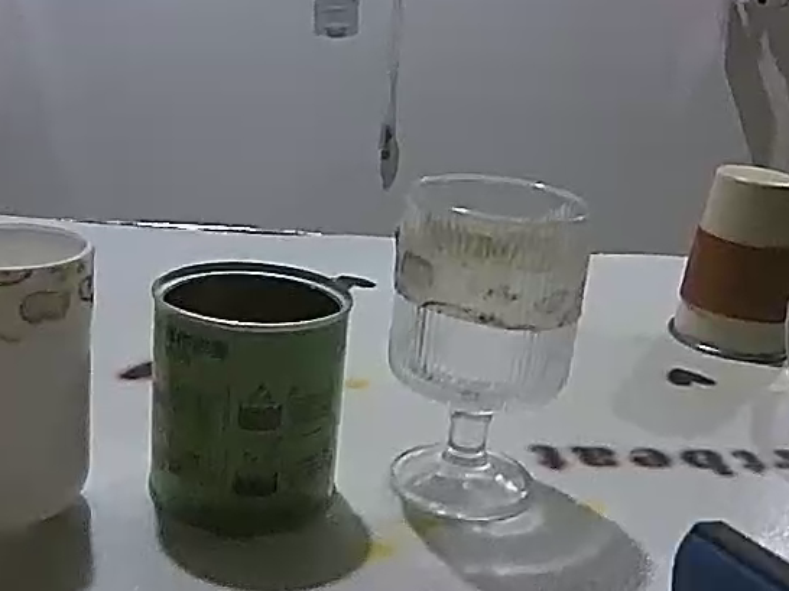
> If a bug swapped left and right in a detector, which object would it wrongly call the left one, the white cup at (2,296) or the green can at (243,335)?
the green can
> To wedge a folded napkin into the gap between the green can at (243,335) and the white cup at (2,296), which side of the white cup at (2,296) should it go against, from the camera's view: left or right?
right
